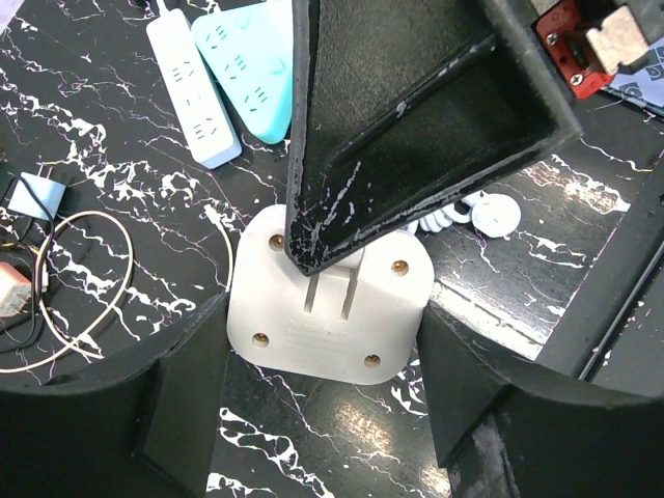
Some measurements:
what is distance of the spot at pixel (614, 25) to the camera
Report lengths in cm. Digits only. 6.9
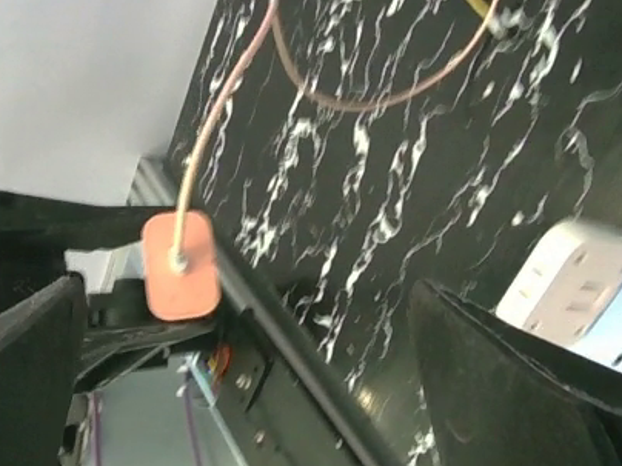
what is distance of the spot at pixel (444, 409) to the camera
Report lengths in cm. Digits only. 11.9
